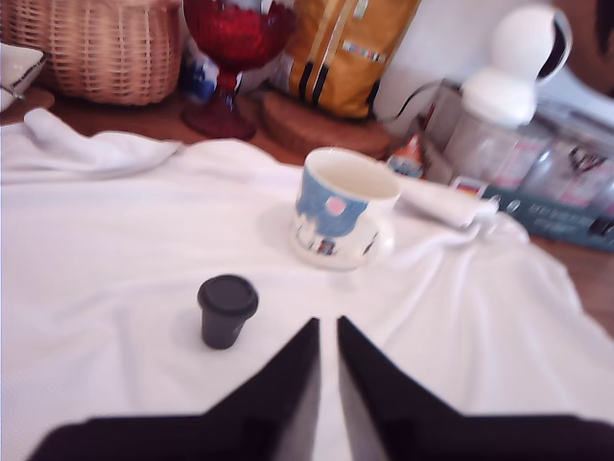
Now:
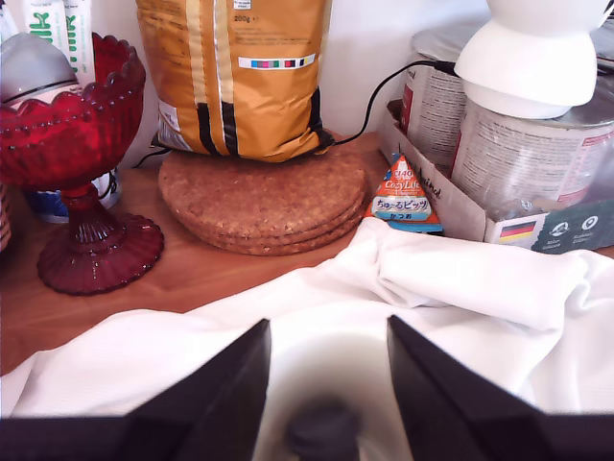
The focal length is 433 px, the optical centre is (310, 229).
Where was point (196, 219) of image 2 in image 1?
[282, 122]
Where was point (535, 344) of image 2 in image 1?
[452, 235]
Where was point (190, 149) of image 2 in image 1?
[288, 91]
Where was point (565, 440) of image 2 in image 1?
on the gripper
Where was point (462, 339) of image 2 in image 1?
[414, 223]
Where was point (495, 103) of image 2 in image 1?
[476, 106]
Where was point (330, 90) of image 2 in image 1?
[385, 93]
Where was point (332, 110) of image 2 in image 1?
[382, 107]
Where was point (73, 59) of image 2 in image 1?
out of view
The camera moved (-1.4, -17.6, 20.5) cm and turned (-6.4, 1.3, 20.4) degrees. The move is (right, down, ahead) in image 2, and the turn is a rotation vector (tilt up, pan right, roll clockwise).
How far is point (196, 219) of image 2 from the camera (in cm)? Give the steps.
In image 1: (282, 122)
Lens distortion: small
With the camera's turn undone = (282, 122) rotated by (6.4, -1.3, -20.4) degrees = (226, 89)
Shift in y = 89 − 219 = -130 px
Pixels from centre = 89 − 229 = -140 px
Depth = (focal length × move down − pixels from centre × move ahead) ÷ shift = (433 × (-17.6) − (-140) × 20.5) ÷ (-130) = (-7620.8 − (-2870)) ÷ (-130) = -4750.8 ÷ (-130) = 36.5 cm
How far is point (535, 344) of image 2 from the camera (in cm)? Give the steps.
In image 1: (452, 235)
Lens distortion: small
With the camera's turn undone = (452, 235) rotated by (6.4, -1.3, -20.4) degrees = (428, 139)
Shift in y = 139 − 344 = -205 px
Pixels from centre = 139 − 229 = -90 px
Depth = (focal length × move down − pixels from centre × move ahead) ÷ shift = (433 × (-17.6) − (-90) × 20.5) ÷ (-205) = (-7620.8 − (-1845)) ÷ (-205) = -5775.8 ÷ (-205) = 28.2 cm
